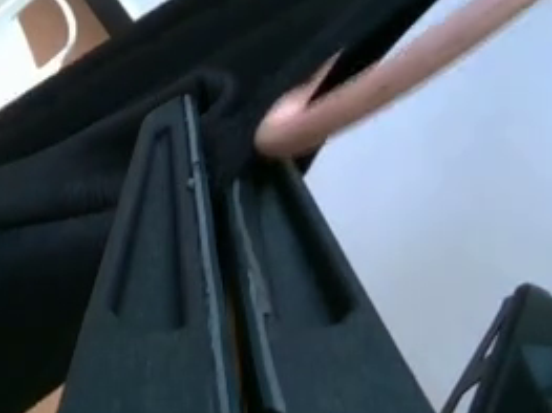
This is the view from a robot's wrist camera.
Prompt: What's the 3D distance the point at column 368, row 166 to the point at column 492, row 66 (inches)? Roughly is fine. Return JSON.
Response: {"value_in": 14}

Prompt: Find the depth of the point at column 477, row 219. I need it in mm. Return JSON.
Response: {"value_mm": 1566}

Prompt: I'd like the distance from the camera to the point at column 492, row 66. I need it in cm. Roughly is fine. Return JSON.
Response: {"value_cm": 142}

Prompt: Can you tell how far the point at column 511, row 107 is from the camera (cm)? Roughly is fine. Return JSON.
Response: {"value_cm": 144}

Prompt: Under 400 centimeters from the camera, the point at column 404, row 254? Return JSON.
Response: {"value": true}

